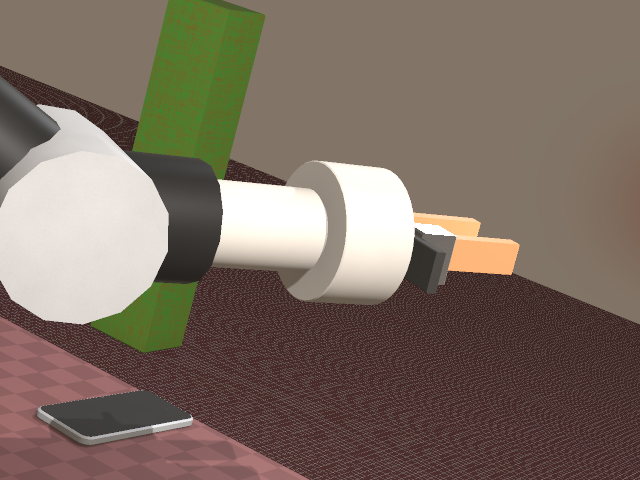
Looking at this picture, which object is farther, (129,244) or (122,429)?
(122,429)

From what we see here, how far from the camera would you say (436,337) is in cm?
457.6

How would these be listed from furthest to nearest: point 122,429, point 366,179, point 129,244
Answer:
point 122,429 > point 366,179 > point 129,244

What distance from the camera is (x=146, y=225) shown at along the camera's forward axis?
0.664 metres

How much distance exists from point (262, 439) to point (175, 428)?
80.64 inches

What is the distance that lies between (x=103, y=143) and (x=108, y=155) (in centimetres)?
2.3

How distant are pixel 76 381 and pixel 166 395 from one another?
2.102 m

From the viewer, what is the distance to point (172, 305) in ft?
12.284

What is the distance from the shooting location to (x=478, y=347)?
459.3 cm

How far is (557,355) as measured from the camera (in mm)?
4749

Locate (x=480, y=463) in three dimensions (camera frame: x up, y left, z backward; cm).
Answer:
(-54.6, -39.2, -359.5)

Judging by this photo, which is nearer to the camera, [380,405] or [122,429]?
[122,429]

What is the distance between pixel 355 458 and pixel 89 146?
9.229 feet

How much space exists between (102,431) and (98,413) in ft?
0.129

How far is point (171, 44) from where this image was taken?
11.860 feet

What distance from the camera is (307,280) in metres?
0.763

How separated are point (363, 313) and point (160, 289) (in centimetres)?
108.9

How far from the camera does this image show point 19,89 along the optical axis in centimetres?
673.1

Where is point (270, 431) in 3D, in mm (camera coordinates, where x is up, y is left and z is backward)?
(-446, 115, -3430)

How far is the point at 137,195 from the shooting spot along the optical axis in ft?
2.159

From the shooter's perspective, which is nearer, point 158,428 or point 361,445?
point 158,428

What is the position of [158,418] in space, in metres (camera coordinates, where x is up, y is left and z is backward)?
(-0.162, 0.146, -1.334)

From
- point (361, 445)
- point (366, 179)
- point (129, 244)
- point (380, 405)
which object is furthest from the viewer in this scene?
point (380, 405)
